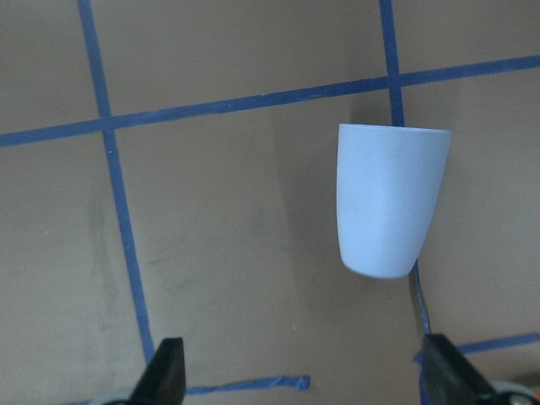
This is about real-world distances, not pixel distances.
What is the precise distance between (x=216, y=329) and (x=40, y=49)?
272mm

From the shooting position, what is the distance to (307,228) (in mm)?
335

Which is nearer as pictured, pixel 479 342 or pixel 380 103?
pixel 380 103

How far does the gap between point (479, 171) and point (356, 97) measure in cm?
12.2

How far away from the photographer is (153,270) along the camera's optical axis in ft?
1.106

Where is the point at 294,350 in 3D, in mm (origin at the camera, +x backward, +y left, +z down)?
(-350, -21, 132)

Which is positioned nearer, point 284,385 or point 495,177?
point 495,177

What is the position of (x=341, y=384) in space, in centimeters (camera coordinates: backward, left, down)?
(-35.5, -6.3, 16.5)

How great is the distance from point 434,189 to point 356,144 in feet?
0.203

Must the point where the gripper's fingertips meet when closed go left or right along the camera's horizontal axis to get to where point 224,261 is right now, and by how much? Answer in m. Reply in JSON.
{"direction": "left", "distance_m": 0.053}

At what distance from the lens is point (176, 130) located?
0.321 m

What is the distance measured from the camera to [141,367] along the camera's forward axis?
349 mm

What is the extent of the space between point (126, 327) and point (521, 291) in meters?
0.349

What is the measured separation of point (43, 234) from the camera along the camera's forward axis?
331 millimetres

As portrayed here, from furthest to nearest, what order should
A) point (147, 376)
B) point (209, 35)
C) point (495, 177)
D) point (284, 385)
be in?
point (284, 385)
point (495, 177)
point (209, 35)
point (147, 376)

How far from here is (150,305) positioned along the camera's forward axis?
34.2 centimetres

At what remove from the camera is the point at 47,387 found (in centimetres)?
35.0

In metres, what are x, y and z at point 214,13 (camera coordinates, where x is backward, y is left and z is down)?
(-0.309, 0.045, -0.149)

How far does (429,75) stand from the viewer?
1.045 ft

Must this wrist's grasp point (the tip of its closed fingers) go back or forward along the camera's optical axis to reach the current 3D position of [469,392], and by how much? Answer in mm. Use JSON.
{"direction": "back", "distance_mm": 50}

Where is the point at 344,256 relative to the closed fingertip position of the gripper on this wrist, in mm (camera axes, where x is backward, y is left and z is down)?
(-140, -44, -17)

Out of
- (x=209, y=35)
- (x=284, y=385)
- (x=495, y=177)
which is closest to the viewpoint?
(x=209, y=35)

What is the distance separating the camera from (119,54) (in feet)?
1.025

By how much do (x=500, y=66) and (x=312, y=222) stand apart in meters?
0.199

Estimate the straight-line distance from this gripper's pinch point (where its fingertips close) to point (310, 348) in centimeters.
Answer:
20.5

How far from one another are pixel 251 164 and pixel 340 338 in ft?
0.567
